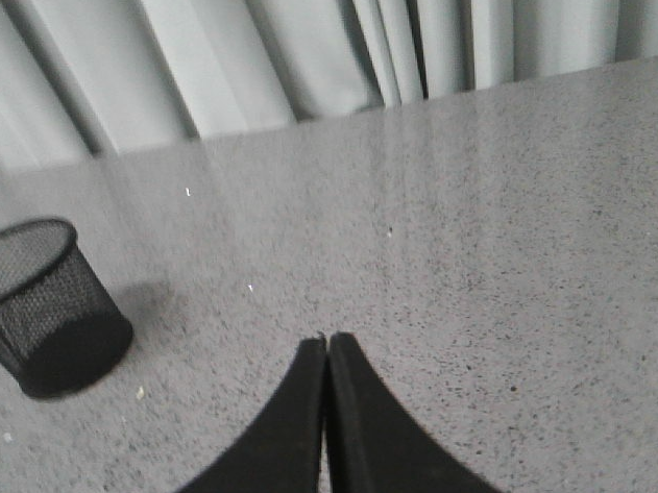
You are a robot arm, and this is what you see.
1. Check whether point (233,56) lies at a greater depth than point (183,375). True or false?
true
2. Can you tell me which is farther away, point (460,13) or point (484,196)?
point (460,13)
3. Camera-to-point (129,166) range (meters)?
approximately 0.646 m
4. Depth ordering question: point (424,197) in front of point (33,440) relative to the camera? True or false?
false
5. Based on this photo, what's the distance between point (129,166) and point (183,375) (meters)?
approximately 0.381 m
